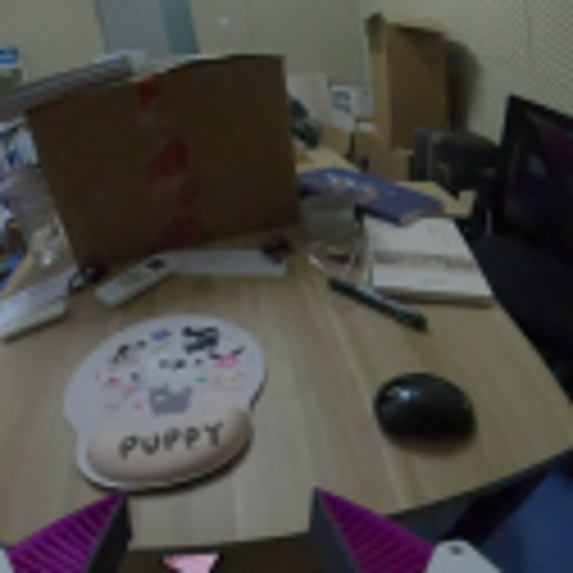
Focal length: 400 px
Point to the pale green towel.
I'd need a view that shows the pale green towel, and this one doesn't.
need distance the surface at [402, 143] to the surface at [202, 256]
The distance from the surface at [402, 143] to the surface at [202, 256] is 190.0 centimeters.
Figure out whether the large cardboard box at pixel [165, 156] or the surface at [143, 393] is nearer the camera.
Of the surface at [143, 393] and the large cardboard box at pixel [165, 156], nearest the camera position is the surface at [143, 393].
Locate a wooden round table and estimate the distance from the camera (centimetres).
[20, 452], 32.5 centimeters
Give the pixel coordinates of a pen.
[379, 302]
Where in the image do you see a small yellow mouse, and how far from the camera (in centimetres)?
I don't see the small yellow mouse anywhere in the frame.
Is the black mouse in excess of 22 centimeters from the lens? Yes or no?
Yes.
